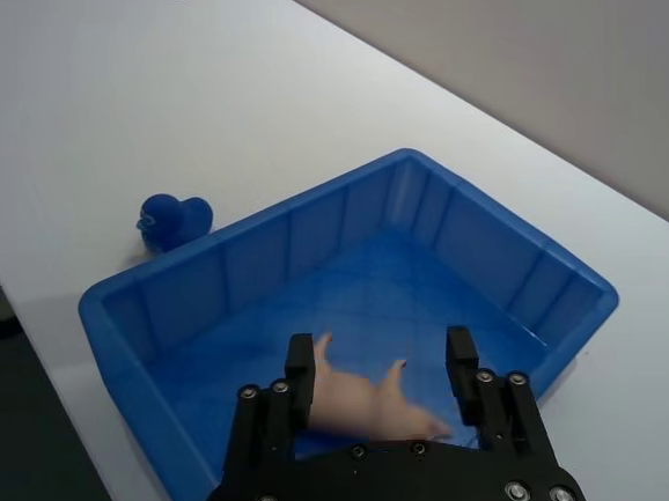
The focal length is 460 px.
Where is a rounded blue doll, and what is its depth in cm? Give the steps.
Pixel: (173, 219)
Edges: (140, 232), (206, 202)
Size in pixels = √((206 − 140)² + (232 − 202)²) = 72 px
Real size ≈ 4.9 cm
Distance from the camera = focal length × real size ÷ size in pixels = 460 × 4.9 ÷ 72 = 31.3 cm
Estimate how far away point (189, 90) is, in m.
0.492
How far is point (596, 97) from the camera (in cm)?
46.2
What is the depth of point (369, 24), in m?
0.637
